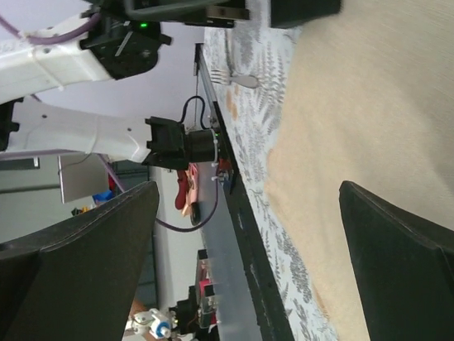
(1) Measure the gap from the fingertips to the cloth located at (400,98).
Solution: 3.9in
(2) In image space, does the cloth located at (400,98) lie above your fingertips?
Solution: yes
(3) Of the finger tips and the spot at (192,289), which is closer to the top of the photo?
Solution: the finger tips
